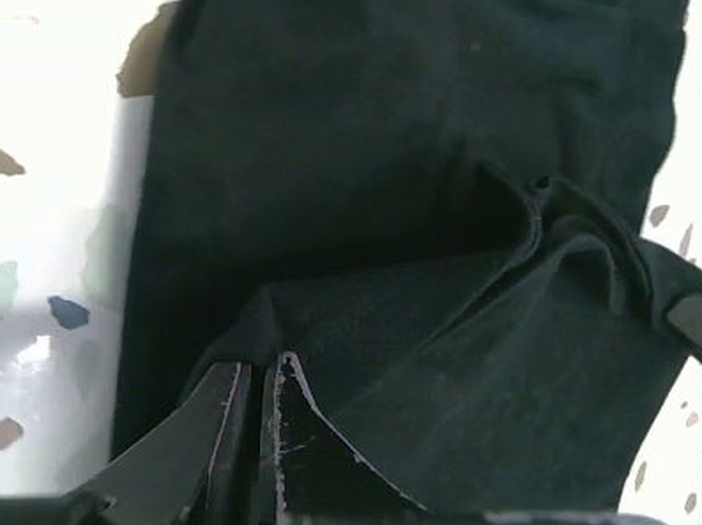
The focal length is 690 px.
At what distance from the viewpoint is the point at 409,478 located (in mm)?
231

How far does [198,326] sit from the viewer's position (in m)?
0.174

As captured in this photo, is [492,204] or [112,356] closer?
[112,356]

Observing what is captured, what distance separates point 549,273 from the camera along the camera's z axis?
0.220 m

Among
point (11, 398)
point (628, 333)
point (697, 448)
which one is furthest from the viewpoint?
point (697, 448)

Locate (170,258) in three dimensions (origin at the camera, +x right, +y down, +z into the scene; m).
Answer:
(-0.044, -0.001, 0.163)

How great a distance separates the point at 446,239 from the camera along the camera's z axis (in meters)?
0.222

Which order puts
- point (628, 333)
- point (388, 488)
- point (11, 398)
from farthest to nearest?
point (628, 333), point (11, 398), point (388, 488)

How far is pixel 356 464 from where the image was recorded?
0.284 ft

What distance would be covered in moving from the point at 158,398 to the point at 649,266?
0.177m

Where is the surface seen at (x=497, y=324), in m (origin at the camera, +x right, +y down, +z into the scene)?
(0.046, 0.019, 0.221)

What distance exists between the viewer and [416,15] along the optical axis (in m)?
0.184

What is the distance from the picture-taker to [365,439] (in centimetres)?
20.9

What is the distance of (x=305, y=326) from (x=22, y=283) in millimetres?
65

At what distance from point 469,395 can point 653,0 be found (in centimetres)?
16.9

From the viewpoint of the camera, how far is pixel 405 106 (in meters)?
0.192

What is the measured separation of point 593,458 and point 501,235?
0.460ft

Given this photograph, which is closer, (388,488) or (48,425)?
(388,488)

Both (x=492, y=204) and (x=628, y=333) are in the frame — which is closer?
(x=492, y=204)

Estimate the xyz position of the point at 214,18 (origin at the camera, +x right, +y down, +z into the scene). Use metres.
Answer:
(-0.031, -0.055, 0.153)

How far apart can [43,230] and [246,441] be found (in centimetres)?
7.9

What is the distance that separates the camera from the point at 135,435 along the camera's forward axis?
17.1cm

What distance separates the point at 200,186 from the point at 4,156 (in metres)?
0.044
